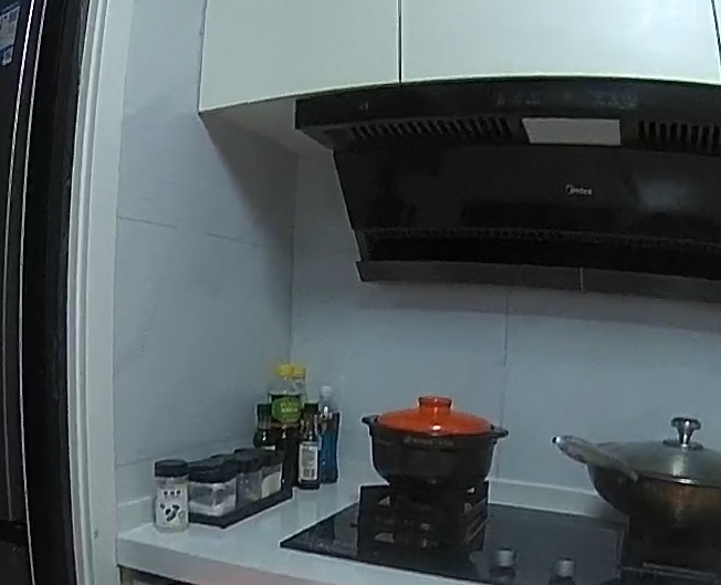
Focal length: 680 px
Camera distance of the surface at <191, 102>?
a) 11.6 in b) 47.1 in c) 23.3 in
b)

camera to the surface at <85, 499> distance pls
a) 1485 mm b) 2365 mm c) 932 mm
c)

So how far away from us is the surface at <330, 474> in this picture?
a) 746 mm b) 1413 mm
b)

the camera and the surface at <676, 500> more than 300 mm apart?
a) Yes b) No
a)

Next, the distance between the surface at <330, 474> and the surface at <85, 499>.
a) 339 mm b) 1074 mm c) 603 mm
c)

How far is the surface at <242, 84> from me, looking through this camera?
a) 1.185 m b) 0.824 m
a)

